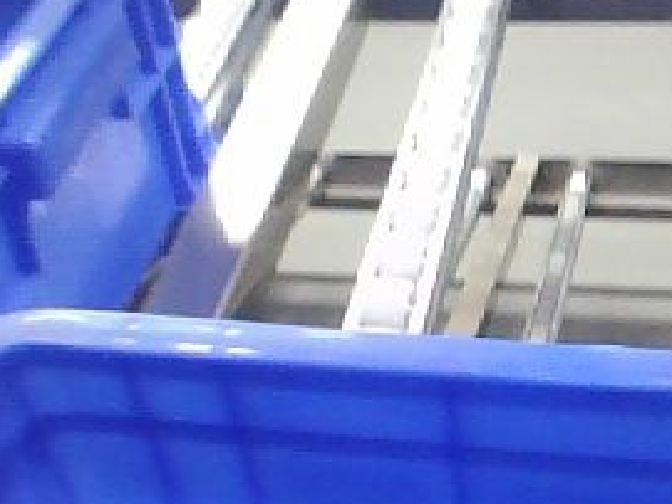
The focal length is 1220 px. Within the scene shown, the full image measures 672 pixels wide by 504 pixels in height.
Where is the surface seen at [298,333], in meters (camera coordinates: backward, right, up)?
(-0.342, -0.010, -0.023)

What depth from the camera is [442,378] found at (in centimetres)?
32.4

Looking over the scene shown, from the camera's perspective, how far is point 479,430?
0.334 metres

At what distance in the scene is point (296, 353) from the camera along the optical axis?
0.336 metres

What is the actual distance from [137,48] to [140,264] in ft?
0.340

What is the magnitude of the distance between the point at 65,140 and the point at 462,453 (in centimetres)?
24.0

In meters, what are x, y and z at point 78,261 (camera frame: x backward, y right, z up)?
(-0.543, -0.112, -0.005)

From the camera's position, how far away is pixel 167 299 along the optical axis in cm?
59.2

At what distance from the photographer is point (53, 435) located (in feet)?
1.225

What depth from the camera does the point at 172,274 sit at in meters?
0.609

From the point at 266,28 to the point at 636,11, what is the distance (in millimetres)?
279

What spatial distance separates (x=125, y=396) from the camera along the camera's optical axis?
0.358 meters

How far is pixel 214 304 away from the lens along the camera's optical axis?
0.586 meters

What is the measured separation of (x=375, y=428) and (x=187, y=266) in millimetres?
285

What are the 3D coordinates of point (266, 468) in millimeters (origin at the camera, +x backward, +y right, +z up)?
(-366, -21, -65)

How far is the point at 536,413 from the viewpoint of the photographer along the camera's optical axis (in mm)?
324

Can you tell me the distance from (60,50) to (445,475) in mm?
263
